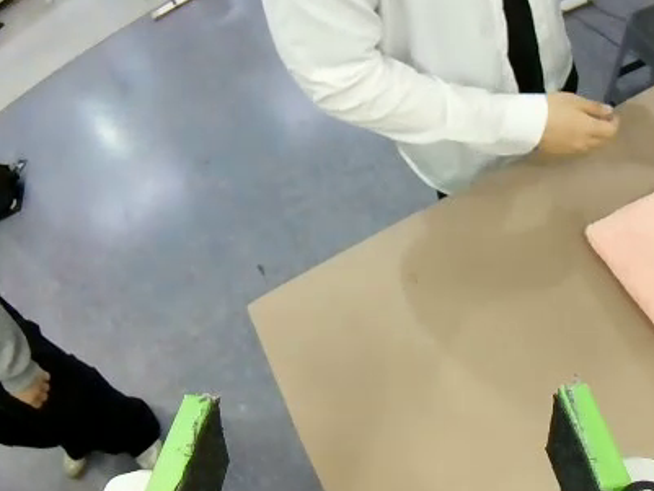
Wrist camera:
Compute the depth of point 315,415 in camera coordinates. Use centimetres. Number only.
82.4

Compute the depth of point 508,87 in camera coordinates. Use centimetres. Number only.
83.3

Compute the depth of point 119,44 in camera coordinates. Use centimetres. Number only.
309.8

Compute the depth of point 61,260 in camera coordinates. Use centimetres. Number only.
237.3

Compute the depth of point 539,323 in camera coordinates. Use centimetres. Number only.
79.5

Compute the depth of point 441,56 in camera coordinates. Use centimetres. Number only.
76.0

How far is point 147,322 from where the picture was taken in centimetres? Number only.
208.6

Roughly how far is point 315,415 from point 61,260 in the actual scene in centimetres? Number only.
192.4

